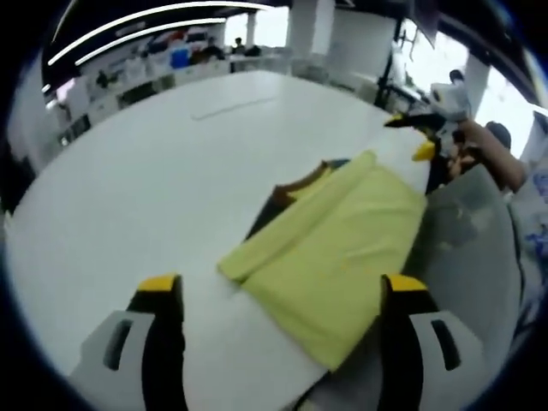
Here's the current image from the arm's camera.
1. Distance of the spot at pixel (x=151, y=143) from the lens (centimetres)? Round it. Reply in plain English.
The distance between the lens and the spot at pixel (x=151, y=143) is 36 cm.
2. Locate a folded yellow garment with one point. (Use 'absent' if it's out of view.)
(x=330, y=257)
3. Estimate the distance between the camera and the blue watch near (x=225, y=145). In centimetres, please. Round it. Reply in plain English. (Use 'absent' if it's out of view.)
absent
4. Report the point-to-point distance between the spot at pixel (x=433, y=180) and the spot at pixel (x=340, y=259). In centimetres, please. Round it. Reply in plain English.
The distance separating the spot at pixel (x=433, y=180) and the spot at pixel (x=340, y=259) is roughly 39 cm.
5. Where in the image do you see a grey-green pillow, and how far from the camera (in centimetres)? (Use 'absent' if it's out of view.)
absent
6. Please tell me the depth of the white table near (x=138, y=180) as seen from the camera. In centimetres, please. Round it. Reply in plain English. (Use 'absent' if it's out of view.)
In camera coordinates, the white table near (x=138, y=180) has a depth of 27 cm.
